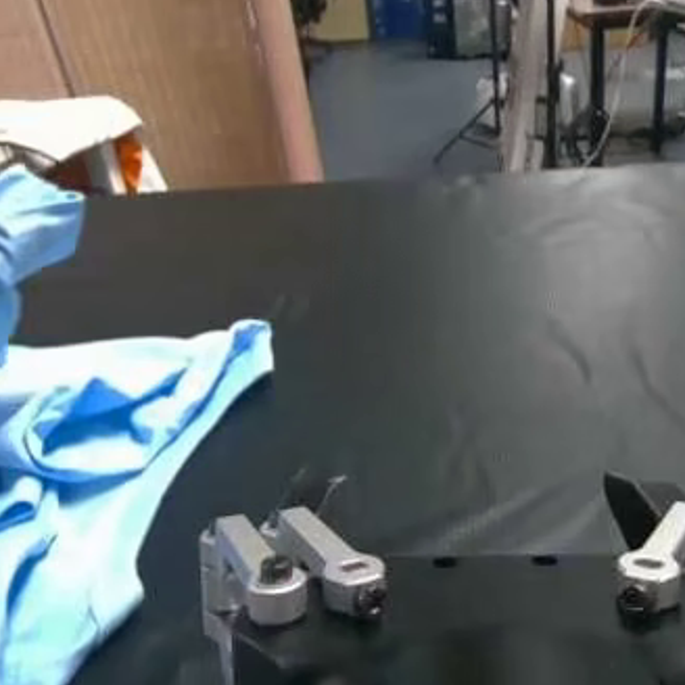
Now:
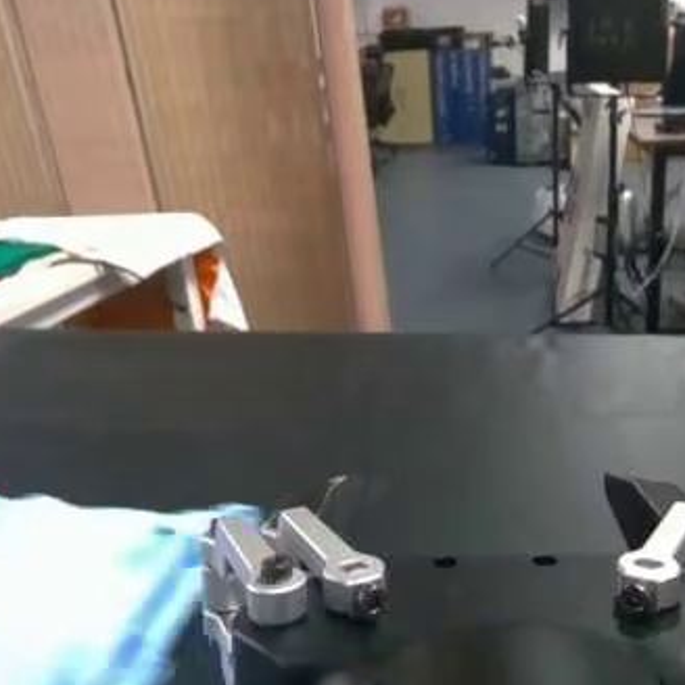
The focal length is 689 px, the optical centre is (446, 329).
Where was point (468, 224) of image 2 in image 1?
[409, 120]
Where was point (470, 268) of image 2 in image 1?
[413, 164]
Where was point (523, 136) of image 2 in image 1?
[461, 25]
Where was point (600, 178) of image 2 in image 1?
[538, 56]
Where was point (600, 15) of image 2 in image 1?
out of view
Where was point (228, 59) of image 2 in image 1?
out of view
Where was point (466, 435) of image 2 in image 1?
[392, 260]
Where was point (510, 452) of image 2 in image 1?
[435, 270]
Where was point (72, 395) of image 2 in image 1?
out of view
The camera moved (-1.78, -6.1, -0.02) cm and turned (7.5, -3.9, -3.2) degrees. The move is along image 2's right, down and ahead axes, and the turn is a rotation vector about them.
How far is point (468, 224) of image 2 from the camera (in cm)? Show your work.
In image 1: (409, 120)
Lens distortion: small
Corrected for the turn = (409, 120) rotated by (-7.5, 3.9, 3.2) degrees = (465, 215)
Parallax in y = 215 - 224 = -9 px, too small to triangulate
Depth: about 425.5 cm
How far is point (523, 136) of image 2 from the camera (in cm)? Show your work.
In image 1: (461, 25)
Lens distortion: small
Corrected for the turn = (461, 25) rotated by (-7.5, 3.9, 3.2) degrees = (520, 129)
Parallax in y = 129 - 136 = -7 px, too small to triangulate
Depth: about 556.6 cm
